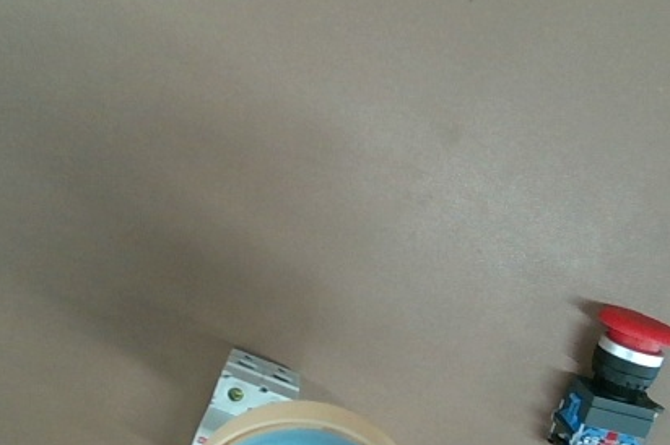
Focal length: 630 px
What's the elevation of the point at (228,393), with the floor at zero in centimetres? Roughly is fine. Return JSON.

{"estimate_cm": 4}

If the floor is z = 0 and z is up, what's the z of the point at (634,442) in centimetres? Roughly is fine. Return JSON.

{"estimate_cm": 3}

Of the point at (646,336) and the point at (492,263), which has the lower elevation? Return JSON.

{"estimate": "point at (492,263)"}

